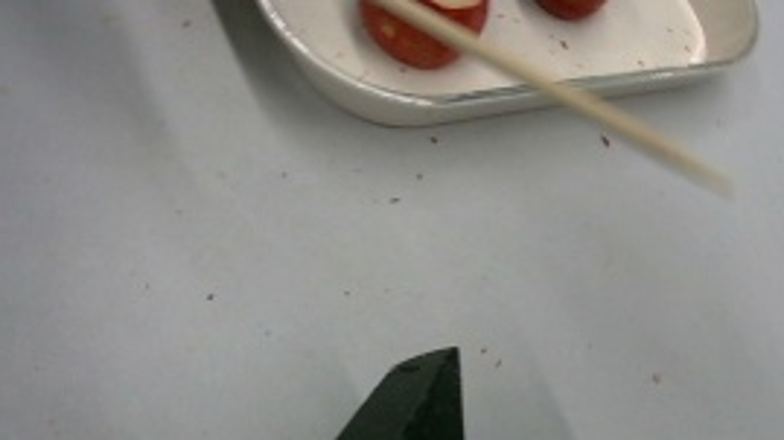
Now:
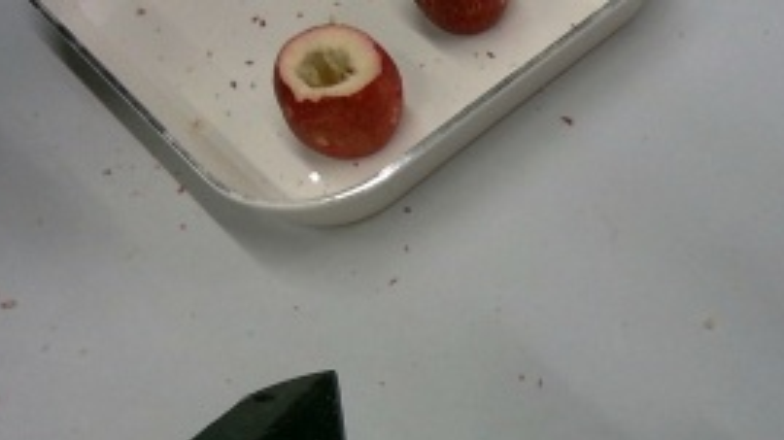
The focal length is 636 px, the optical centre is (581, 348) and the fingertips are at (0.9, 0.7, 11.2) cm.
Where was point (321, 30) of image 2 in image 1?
out of view
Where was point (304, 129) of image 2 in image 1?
[377, 9]
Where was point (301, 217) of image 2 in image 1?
[330, 87]
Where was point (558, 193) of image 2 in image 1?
[572, 200]
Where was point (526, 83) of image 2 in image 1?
[590, 92]
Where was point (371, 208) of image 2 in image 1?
[400, 119]
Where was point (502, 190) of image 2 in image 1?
[524, 172]
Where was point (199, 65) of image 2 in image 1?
out of view
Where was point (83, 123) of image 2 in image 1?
out of view
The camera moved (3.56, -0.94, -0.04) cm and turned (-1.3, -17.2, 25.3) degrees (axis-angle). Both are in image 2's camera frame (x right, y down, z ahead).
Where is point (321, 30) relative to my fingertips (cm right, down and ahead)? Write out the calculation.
In image 1: out of view, so can't triangulate
Depth by eye ≈ 15.7 cm
Right of the camera = (x - centre x) · depth / focal length = (321 - 581) · 15.7 / 636 = -6.4 cm
Down from the camera = (y - centre y) · depth / focal length = (30 - 348) · 15.7 / 636 = -7.8 cm
Offset = (right, down, depth) - fingertips = (-6.4, -7.8, 15.7) - (0.9, 0.7, 11.2) = (-7.3, -8.5, 4.5) cm
If I closed now, would that point be between the fingertips? no
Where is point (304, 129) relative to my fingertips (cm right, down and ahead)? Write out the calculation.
In image 1: (377, 9)
Lens distortion: small
Corrected for the turn = (377, 9) rotated by (1.3, 17.2, -25.3) degrees = (450, 90)
Disparity in x = 450 - 304 = 146 px
Pixels from centre = 450 - 581 = -131 px
Depth = (focal length · move right - pixels from centre · move ahead) / disparity = (636 · 3.56 - (-131) · (-0.04)) / 146 = (2264.16 - 5.24) / 146 = 2258.92 / 146 = 15.5 cm
Right of the camera = (x - centre x) · depth / focal length = (304 - 581) · 15.5 / 636 = -6.8 cm
Down from the camera = (y - centre y) · depth / focal length = (129 - 348) · 15.5 / 636 = -5.3 cm
Offset = (right, down, depth) - fingertips = (-6.8, -5.3, 15.5) - (0.9, 0.7, 11.2) = (-7.7, -6.0, 4.3) cm
If I closed now, would that point be between the fingertips? no
